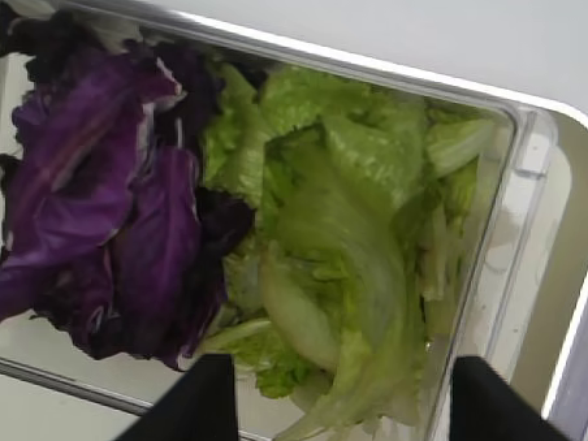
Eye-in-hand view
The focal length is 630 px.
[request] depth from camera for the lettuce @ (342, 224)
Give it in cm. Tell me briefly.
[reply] The lettuce @ (342, 224) sits 20.7 cm from the camera.
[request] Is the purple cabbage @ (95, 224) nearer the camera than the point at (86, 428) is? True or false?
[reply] True.
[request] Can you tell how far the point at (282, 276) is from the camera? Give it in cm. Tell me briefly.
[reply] In this image, the depth of the point at (282, 276) is roughly 21.9 cm.
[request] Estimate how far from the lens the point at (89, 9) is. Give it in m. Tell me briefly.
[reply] The point at (89, 9) lies at roughly 0.234 m from the camera.
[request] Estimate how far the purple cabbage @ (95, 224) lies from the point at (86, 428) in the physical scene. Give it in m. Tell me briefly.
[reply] The purple cabbage @ (95, 224) lies at a distance from the point at (86, 428) of about 0.105 m.
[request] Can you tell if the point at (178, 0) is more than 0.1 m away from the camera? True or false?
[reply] True.
